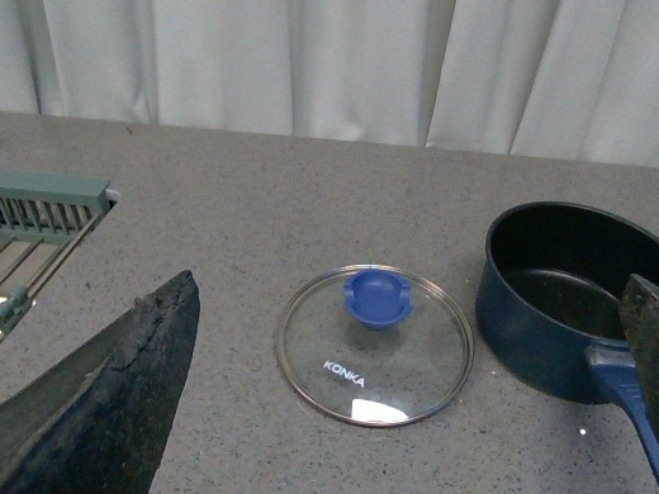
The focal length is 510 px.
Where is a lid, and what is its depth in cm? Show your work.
Location: (375, 342)
Edges: (284, 313), (465, 379)
Size in pixels = sqrt((465 - 284)^2 + (379 - 313)^2) = 193 px
Real size ≈ 16.6 cm
Depth = focal length * real size / size in pixels = 510 * 16.6 / 193 = 43.9 cm
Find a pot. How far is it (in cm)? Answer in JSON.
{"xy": [560, 259], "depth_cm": 51.0}
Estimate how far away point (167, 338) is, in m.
0.083
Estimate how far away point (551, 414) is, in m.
0.391
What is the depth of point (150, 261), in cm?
51.2
